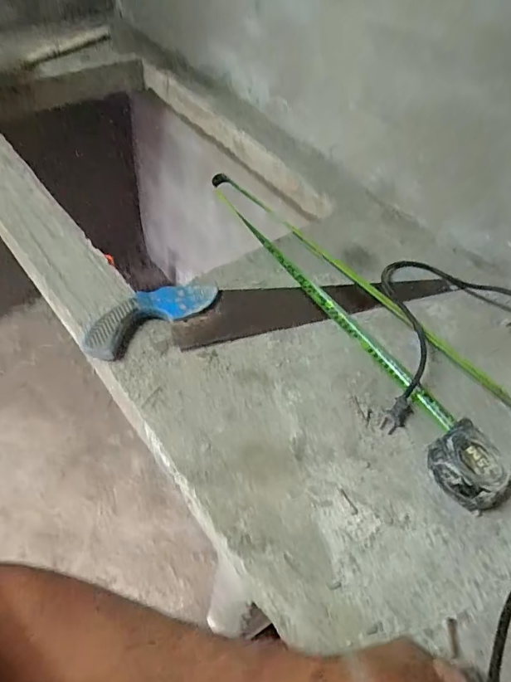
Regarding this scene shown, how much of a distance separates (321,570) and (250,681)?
20.5 centimetres

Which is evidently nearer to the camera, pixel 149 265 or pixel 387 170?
pixel 387 170

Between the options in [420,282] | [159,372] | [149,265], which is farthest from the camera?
[149,265]

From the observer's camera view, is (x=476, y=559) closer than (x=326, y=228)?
Yes

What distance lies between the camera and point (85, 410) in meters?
1.881

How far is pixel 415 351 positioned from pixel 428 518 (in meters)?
0.253

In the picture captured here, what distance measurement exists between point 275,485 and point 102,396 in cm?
152.3

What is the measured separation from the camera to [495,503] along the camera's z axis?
544 mm

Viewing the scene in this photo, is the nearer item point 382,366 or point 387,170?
point 382,366

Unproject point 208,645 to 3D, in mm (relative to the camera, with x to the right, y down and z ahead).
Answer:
(-30, 195, 299)

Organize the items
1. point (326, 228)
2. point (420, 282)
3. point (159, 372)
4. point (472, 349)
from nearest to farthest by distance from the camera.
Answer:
point (159, 372) → point (472, 349) → point (420, 282) → point (326, 228)

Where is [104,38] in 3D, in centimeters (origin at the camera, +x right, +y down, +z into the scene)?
(-39.0, -78.3, 120.9)

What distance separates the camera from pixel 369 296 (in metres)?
0.734

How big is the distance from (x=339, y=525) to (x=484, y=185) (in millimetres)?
563

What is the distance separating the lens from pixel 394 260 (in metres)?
0.817

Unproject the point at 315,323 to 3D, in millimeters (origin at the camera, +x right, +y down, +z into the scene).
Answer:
(89, -26, 690)

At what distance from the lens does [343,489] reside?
53.6 cm

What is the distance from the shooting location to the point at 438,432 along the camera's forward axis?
1.928 feet

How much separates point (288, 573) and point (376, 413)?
0.228 metres

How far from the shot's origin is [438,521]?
0.528 metres

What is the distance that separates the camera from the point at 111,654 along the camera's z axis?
278mm

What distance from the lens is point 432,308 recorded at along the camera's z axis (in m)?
0.738

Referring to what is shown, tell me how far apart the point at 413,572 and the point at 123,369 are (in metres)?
0.413
